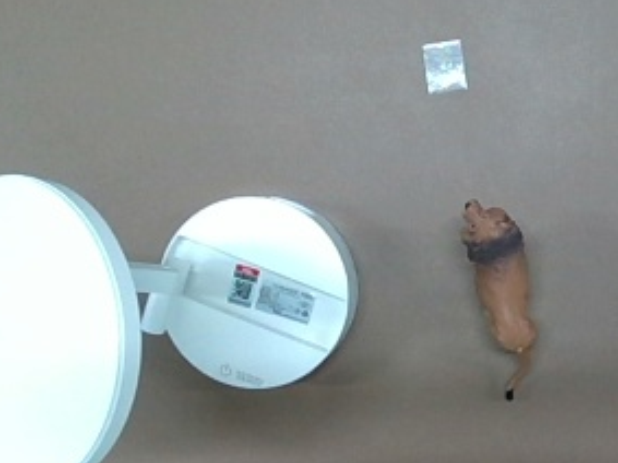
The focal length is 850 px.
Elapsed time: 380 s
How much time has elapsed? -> 380 s
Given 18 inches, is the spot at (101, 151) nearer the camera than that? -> No.
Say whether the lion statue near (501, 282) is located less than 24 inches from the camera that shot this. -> Yes.
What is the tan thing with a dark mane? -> a toy lion
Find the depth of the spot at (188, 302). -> About 20.8 inches.
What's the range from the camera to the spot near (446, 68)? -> About 20.7 inches.
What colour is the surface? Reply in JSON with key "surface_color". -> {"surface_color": "grayish brown"}
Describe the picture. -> A toy lion, a small shiny silver square and a white device with two round parts joined by an arm lie on a grayish-brown surface.
